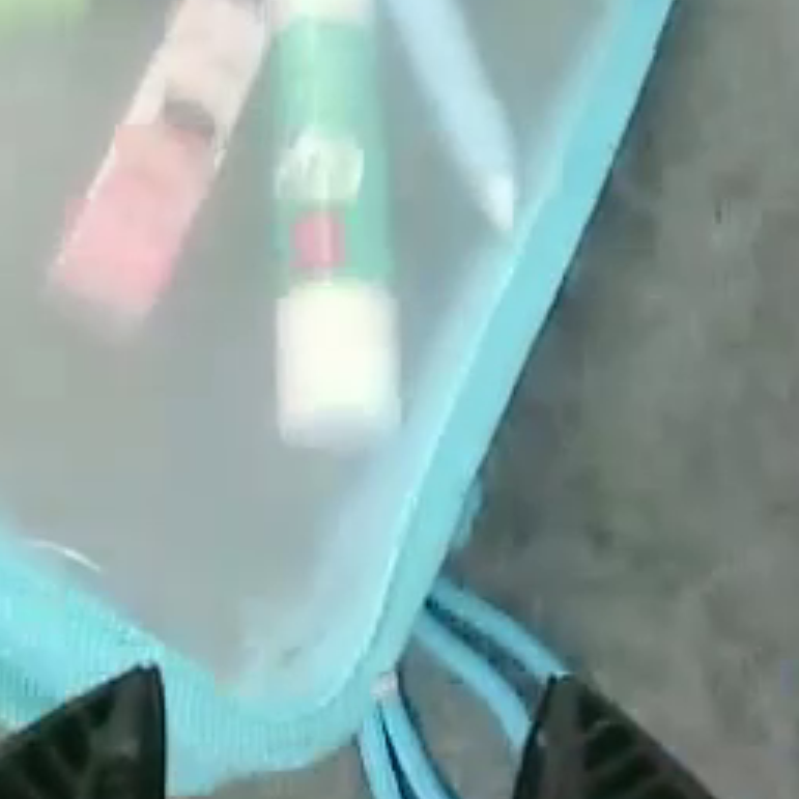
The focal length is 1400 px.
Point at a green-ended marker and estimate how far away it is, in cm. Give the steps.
Location: (331, 188)
Endpoints: (276, 198), (388, 196)
Size in the image = sqrt((388 - 276)^2 + (198 - 196)^2) = 112 px
Real size ≈ 2.1 cm
Distance from the camera = focal length * real size / size in the image = 1400 * 2.1 / 112 = 26.2 cm
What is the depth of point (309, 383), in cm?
25.4
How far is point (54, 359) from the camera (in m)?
0.238
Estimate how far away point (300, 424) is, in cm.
25.4
